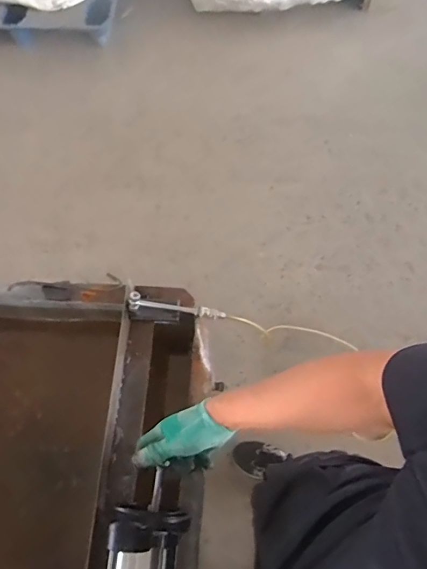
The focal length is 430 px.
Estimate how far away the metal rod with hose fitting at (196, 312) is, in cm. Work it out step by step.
Opposite edges: (128, 296), (223, 318)
Real size ≈ 17.6 cm
Size in pixels = √((223 - 128)² + (318 - 296)²) = 98 px
Depth = focal length × real size / size in pixels = 430 × 17.6 / 98 = 77.2 cm
